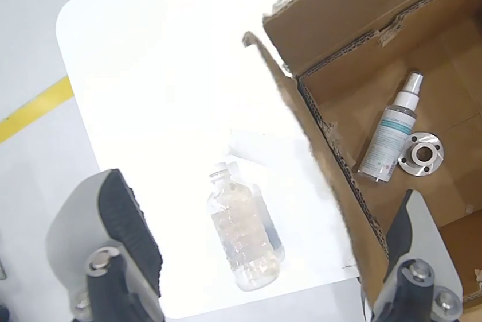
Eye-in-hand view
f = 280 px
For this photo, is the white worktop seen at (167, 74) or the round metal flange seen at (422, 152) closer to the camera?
the round metal flange
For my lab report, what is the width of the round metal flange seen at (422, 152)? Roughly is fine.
5 cm
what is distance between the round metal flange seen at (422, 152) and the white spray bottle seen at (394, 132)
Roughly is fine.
5 cm
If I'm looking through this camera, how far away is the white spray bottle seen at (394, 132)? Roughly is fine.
33 cm
